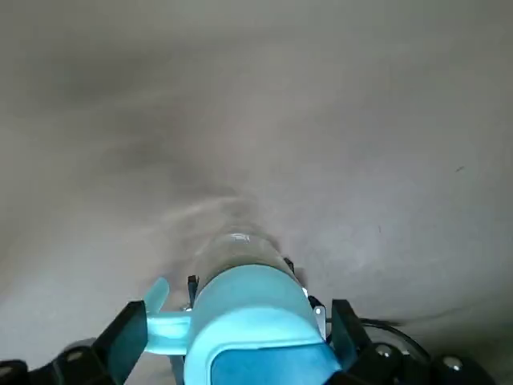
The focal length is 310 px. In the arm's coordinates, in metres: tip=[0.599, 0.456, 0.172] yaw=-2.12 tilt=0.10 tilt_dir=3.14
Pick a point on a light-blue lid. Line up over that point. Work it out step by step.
Light-blue lid: pixel (257, 320)
Going straight down, the gripper lands at: (240, 302)
Gap right in the picture ≈ 0.008 m
Gap up in the picture ≈ 0.008 m (as if seen from straight overhead; perspective puts the point's pixel below the landing spot)
Picture right, in the arm's axes = (cos(yaw), sin(yaw)) = (cos(-2.12), sin(-2.12)) = (-0.522, -0.853)
Picture up, in the arm's axes = (-sin(yaw), cos(yaw)) = (0.853, -0.522)
Move = gap right · picture right + gap up · picture up = 0.008 · (-0.522, -0.853) + 0.008 · (0.853, -0.522) = (0.003, -0.011) m
Target = tip + move = (0.599, 0.456) + (0.003, -0.011) = (0.602, 0.445) m
Distance to move = √(0.003² + (-0.011)²) = 0.011 m
Already lined up (within 0.02 m)? 0.011 < 0.02, so yes
